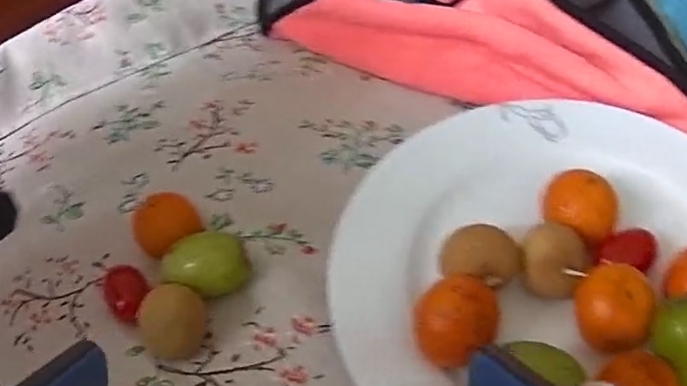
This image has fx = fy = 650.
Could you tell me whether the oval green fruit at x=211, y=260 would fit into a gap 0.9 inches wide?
Nope
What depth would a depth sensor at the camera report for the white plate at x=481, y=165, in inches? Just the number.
11.2
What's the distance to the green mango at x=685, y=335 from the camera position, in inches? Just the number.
7.2
